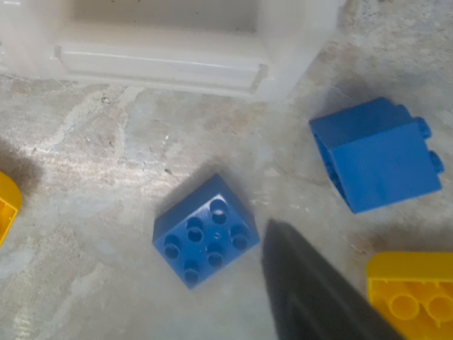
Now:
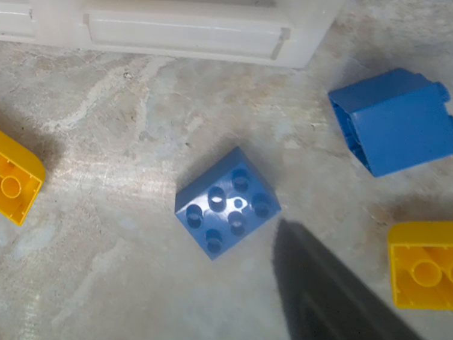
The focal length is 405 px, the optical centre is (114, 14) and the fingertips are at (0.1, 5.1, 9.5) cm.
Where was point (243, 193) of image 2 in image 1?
[221, 224]
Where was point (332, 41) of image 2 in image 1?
[314, 70]
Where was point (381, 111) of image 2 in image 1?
[360, 147]
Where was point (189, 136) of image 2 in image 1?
[168, 162]
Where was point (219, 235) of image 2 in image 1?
[196, 265]
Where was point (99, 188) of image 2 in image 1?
[77, 213]
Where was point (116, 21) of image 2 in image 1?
[89, 53]
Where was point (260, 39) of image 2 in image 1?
[238, 74]
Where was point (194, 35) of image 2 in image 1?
[170, 68]
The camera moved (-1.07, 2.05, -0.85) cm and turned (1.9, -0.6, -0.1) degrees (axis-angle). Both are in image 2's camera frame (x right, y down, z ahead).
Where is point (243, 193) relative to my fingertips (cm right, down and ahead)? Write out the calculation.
In image 1: (221, 224)
Lens distortion: small
With the camera's turn undone = (221, 224) rotated by (-1.9, 0.6, 0.1) degrees = (227, 242)
Parallax in y = 242 - 193 = 49 px
Pixels from centre = 242 - 14 = 228 px
Depth = (focal length * move down - pixels from centre * move ahead) / parallax = (405 * 2.05 - 228 * (-0.85)) / 49 = (830.25 - (-193.8)) / 49 = 1024.05 / 49 = 20.9 cm
Right of the camera ≈ 6.7 cm
Down from the camera ≈ 8.6 cm
Offset = (right, down, depth) - fingertips = (6.7, 8.6, 20.9) - (0.1, 5.1, 9.5) = (6.6, 3.5, 11.4) cm
Between the fingers? no
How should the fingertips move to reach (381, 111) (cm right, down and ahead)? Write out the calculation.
In image 1: (360, 147)
Lens distortion: small
With the camera's turn undone = (360, 147) rotated by (-1.9, 0.6, 0.1) degrees = (369, 163)
Parallax in y = 163 - 111 = 52 px
Pixels from centre = 163 - 14 = 149 px
Depth = (focal length * move down - pixels from centre * move ahead) / parallax = (405 * 2.05 - 149 * (-0.85)) / 52 = (830.25 - (-126.65)) / 52 = 956.9 / 52 = 18.4 cm
Right of the camera ≈ 12.2 cm
Down from the camera ≈ 4.1 cm
Offset = (right, down, depth) - fingertips = (12.2, 4.1, 18.4) - (0.1, 5.1, 9.5) = (12.1, -1.0, 8.9) cm
Between the fingers? no
